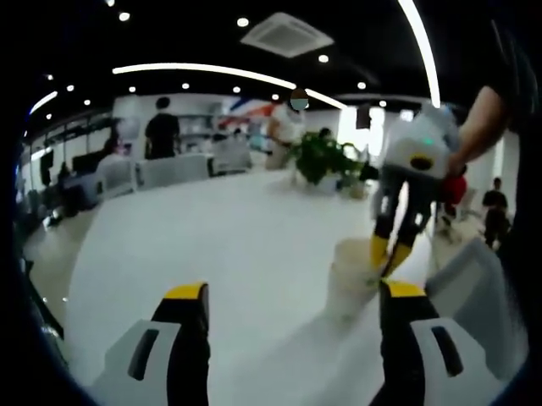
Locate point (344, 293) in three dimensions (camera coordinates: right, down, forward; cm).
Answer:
(6.6, 10.3, 19.5)

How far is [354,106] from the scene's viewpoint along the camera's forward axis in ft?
15.81

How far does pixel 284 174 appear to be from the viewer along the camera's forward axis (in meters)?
1.35

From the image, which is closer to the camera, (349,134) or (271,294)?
(271,294)

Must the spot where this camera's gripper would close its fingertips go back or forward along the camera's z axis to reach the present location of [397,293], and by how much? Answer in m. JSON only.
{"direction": "back", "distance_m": 0.036}

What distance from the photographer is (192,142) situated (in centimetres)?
406.8

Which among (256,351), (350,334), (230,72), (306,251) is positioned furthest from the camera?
(230,72)

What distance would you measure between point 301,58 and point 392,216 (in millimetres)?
4075

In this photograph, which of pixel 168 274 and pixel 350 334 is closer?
pixel 350 334

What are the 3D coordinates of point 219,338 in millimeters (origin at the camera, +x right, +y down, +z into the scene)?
(-100, 186, 192)

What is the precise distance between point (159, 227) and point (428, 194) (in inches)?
25.72

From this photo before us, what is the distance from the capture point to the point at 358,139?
4.98 meters

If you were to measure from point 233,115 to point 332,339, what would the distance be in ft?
18.22

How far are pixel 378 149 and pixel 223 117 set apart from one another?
4624mm

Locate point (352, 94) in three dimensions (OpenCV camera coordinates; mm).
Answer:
(1745, -3163, 4077)

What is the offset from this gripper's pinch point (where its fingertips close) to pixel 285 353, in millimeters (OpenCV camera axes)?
(-3, 145, 61)

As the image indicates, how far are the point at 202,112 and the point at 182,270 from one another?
5092 millimetres

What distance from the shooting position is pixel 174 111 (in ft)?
11.33

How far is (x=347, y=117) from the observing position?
5062 millimetres

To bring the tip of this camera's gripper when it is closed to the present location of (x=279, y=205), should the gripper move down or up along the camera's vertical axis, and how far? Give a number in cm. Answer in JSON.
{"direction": "up", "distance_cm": 5.8}

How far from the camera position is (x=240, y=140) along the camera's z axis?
2.46m

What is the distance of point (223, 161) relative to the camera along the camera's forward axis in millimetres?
2525

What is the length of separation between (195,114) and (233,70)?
6.003 feet

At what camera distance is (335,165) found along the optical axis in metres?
0.81

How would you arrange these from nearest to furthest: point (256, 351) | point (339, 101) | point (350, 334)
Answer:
point (256, 351) → point (350, 334) → point (339, 101)

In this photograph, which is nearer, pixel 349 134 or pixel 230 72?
pixel 230 72

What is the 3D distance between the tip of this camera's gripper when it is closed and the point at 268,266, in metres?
0.26
